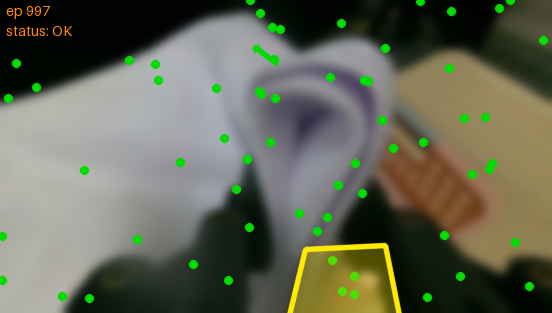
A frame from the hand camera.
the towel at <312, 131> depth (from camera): 8cm
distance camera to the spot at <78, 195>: 15cm
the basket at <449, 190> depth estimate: 22cm
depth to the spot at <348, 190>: 7cm
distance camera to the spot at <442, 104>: 34cm
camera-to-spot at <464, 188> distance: 20cm
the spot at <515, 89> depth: 33cm
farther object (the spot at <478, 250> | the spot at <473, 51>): the spot at <473, 51>
